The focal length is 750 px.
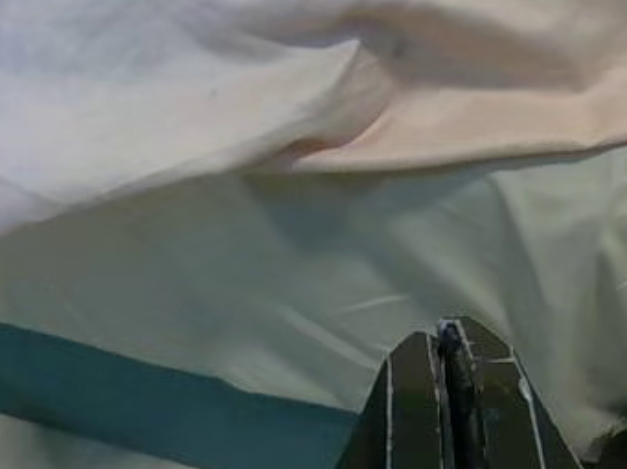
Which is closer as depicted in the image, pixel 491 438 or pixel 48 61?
pixel 491 438

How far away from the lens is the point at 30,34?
304 millimetres

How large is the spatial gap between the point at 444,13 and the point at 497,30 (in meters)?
0.027

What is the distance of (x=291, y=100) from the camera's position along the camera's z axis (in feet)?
1.051

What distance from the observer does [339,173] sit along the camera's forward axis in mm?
367

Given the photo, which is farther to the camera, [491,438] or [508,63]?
[508,63]

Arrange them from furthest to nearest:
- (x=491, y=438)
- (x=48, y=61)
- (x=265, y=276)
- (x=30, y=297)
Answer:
(x=30, y=297)
(x=265, y=276)
(x=48, y=61)
(x=491, y=438)

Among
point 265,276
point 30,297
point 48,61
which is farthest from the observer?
point 30,297

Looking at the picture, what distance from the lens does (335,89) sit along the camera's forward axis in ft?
1.060

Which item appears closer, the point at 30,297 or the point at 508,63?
the point at 508,63

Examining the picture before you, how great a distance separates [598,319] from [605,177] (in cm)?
7.6

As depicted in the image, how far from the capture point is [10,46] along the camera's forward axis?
0.303m

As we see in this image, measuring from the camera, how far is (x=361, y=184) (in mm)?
366

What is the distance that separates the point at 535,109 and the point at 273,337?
20.5 cm

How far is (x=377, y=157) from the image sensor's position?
1.115ft

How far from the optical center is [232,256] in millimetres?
419

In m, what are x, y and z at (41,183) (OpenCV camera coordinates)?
(-0.104, -0.020, 0.303)

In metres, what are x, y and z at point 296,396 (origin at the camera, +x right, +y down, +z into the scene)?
(-0.009, 0.103, 0.480)

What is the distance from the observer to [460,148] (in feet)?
1.116

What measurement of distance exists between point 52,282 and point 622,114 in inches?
13.63

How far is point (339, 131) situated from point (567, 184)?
0.359 feet

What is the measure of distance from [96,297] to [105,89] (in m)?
0.199

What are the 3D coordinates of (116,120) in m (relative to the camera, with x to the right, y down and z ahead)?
(-0.077, -0.046, 0.309)
